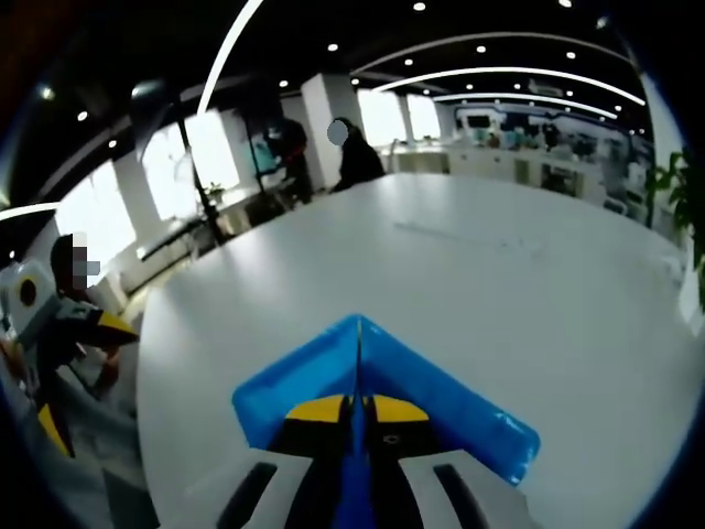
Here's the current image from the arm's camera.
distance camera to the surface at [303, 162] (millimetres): 2199
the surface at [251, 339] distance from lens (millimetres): 268
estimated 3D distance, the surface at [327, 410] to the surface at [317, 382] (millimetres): 100
